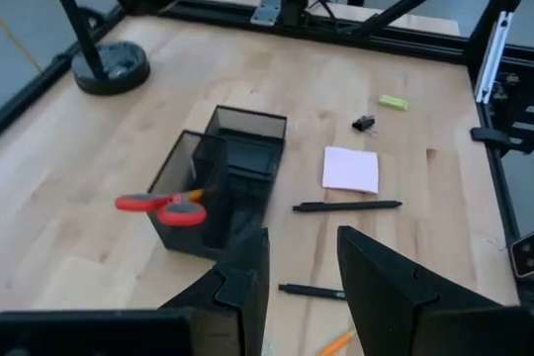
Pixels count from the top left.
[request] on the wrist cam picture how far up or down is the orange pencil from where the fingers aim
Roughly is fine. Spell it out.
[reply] twenty-one centimetres down
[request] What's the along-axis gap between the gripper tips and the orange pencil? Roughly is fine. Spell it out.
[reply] fifteen centimetres
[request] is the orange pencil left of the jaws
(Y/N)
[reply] N
